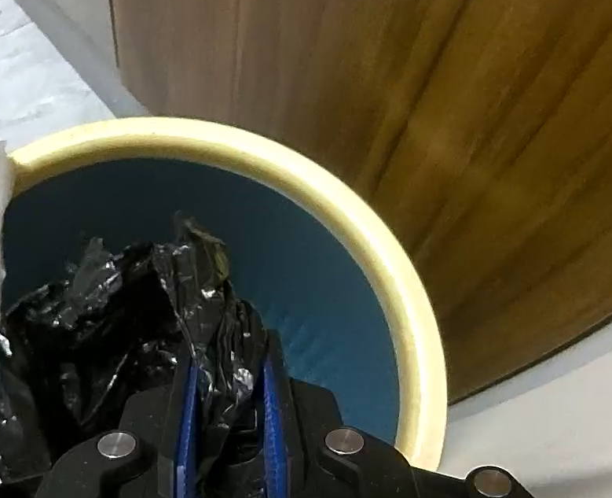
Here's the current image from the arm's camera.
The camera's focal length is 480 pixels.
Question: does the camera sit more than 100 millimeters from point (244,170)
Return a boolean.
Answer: true

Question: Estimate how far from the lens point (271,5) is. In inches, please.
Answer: 9.5 inches

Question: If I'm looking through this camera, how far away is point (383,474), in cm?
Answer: 7.2 centimeters

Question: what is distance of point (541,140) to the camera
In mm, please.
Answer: 173 millimeters

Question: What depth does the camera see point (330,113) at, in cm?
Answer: 25.9 centimeters

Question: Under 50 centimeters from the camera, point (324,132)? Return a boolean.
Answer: true

